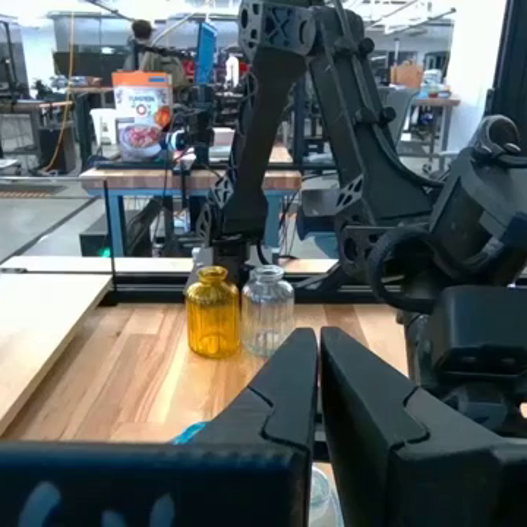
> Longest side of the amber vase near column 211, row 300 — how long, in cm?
10.5 centimeters
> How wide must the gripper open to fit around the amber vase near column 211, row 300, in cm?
5.7 centimeters
